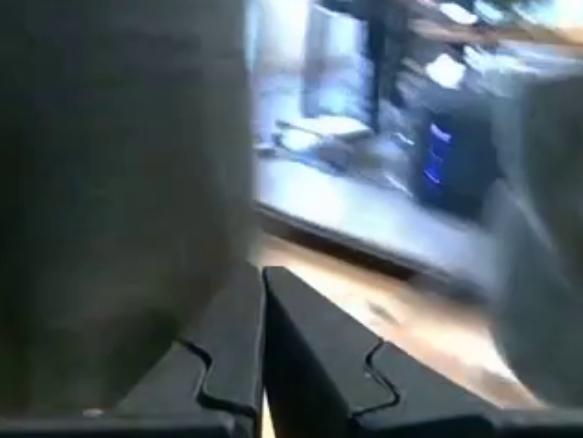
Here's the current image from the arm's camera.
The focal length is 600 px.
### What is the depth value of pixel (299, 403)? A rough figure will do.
0.08 m

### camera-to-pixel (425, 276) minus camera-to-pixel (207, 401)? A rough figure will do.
0.49 m

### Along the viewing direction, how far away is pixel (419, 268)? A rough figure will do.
0.56 m

